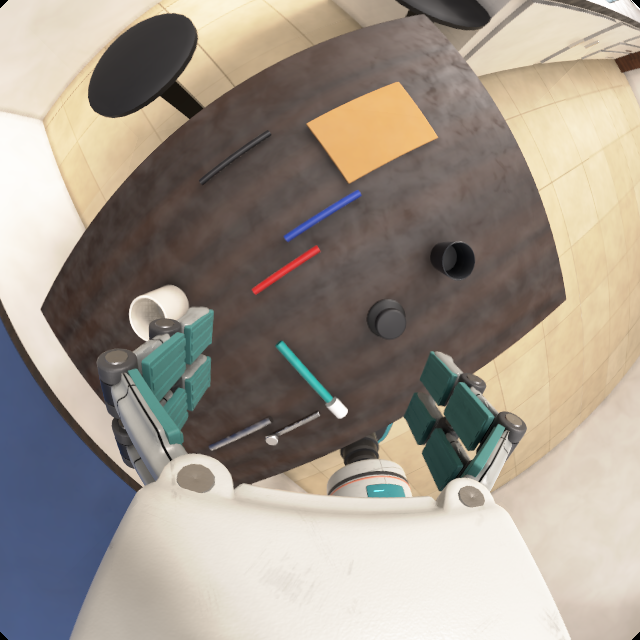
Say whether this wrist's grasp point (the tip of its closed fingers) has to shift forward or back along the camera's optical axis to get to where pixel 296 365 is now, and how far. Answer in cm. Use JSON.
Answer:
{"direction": "forward", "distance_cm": 31.2}

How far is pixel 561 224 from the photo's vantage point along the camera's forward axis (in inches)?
44.34

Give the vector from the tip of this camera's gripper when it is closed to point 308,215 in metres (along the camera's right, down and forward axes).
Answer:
(-0.016, -0.188, 0.246)

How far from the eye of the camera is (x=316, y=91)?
1.055 ft

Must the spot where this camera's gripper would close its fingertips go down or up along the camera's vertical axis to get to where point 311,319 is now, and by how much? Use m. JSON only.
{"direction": "up", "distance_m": 0.029}

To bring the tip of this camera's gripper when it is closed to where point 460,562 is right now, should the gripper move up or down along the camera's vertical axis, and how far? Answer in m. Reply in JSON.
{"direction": "down", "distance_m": 0.016}

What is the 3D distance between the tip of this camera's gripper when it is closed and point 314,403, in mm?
382

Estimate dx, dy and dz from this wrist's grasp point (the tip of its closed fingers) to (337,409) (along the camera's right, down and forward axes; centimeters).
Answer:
(3.4, 14.0, 34.0)

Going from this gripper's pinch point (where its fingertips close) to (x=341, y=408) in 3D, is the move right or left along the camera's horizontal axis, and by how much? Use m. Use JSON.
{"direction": "right", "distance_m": 0.042}

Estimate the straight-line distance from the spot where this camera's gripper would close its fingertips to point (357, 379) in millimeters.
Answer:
359

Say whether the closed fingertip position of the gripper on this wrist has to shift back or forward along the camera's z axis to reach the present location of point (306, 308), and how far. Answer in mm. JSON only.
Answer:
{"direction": "forward", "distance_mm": 295}

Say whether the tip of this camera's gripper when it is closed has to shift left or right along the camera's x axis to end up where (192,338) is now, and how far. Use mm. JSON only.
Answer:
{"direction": "left", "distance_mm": 55}

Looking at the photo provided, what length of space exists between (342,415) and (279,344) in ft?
0.609

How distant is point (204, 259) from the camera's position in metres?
0.409

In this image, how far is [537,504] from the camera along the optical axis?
149.3 cm

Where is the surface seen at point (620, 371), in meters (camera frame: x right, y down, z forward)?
(3.313, 0.568, 1.576)

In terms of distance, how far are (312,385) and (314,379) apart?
0.038ft

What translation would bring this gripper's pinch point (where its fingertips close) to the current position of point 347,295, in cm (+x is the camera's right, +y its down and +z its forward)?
(4.6, -6.8, 29.0)

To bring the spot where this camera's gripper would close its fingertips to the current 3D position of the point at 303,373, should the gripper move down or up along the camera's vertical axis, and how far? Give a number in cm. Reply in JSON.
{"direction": "down", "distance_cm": 6.6}
